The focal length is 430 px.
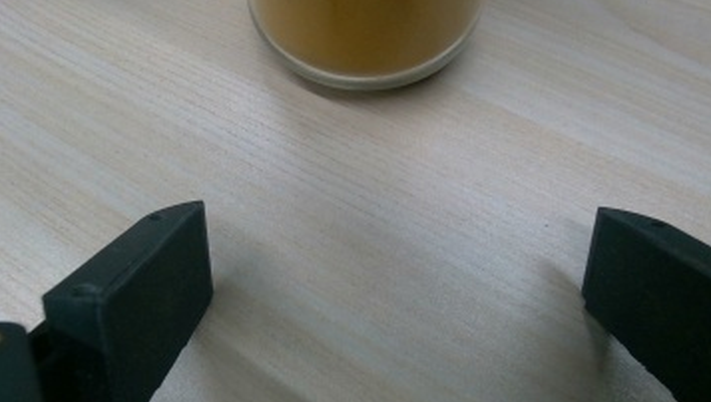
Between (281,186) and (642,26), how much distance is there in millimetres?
140

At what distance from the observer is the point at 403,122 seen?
133 millimetres

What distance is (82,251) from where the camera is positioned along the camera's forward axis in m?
0.115

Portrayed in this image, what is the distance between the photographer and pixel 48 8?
156mm

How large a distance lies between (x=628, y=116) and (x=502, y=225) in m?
0.059

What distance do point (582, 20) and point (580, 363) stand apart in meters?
0.119

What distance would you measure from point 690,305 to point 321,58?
0.371ft

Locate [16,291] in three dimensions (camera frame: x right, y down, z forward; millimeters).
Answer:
(-85, 23, 108)

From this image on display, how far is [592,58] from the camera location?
0.474 feet

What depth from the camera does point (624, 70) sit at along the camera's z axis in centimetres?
14.3

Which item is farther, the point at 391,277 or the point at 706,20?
the point at 706,20

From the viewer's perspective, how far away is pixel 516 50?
0.147m

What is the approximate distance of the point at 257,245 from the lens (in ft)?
0.373

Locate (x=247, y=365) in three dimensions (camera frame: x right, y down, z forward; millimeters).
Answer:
(-25, 38, 100)

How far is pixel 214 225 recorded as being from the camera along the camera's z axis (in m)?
0.119

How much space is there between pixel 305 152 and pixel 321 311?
0.154 ft

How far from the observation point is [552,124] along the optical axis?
5.23 inches

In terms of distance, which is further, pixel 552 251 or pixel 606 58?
pixel 606 58

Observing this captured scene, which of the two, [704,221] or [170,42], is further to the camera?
[170,42]

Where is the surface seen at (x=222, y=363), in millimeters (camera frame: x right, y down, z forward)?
(-31, 37, 100)

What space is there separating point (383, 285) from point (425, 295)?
0.035 feet
